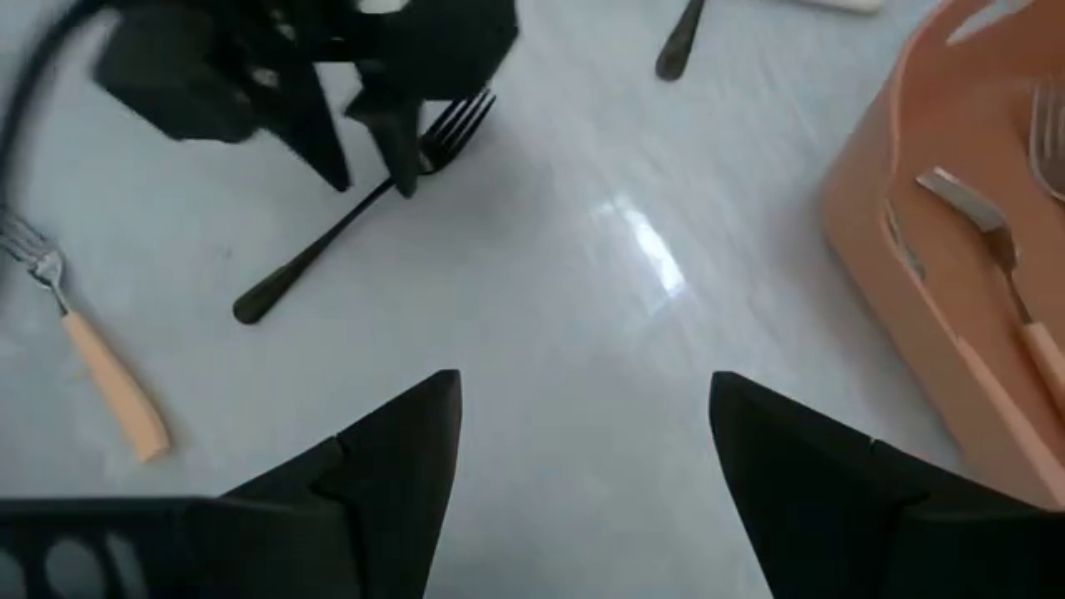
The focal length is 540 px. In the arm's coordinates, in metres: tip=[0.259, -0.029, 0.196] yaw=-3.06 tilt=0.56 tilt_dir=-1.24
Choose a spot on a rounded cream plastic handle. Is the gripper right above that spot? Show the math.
Rounded cream plastic handle: pixel (130, 406)
Spot straight below the gripper: (610, 397)
Error right in the image ≈ -0.279 m
Error up in the image ≈ -0.007 m
Image right, in the arm's axes = (cos(yaw), sin(yaw)) = (cos(-3.06), sin(-3.06)) = (-0.997, -0.082)
Image up, in the arm's axes = (-sin(yaw), cos(yaw)) = (0.082, -0.997)
Move = error right * image right + error up * image up = -0.279 * (-0.997, -0.082) + (-0.007) * (0.082, -0.997) = (0.278, 0.030) m
Goal = tip + move = (0.259, -0.029) + (0.278, 0.030) = (0.537, 0.001) m
Distance to move = sqrt(0.278^2 + 0.030^2) = 0.280 m
Lined up (within 0.02 m)? 0.280 >= 0.02, so no
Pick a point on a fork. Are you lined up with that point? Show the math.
Fork: pixel (450, 133)
Spot straight below the gripper: (610, 397)
Error right in the image ≈ -0.093 m
Error up in the image ≈ 0.154 m
Image right, in the arm's axes = (cos(yaw), sin(yaw)) = (cos(-3.06), sin(-3.06)) = (-0.997, -0.082)
Image up, in the arm's axes = (-sin(yaw), cos(yaw)) = (0.082, -0.997)
Move = error right * image right + error up * image up = -0.093 * (-0.997, -0.082) + 0.154 * (0.082, -0.997) = (0.105, -0.146) m
Goal = tip + move = (0.259, -0.029) + (0.105, -0.146) = (0.364, -0.175) m
Distance to move = sqrt(0.105^2 + (-0.146)^2) = 0.180 m
Lined up (within 0.02 m)? 0.180 >= 0.02, so no
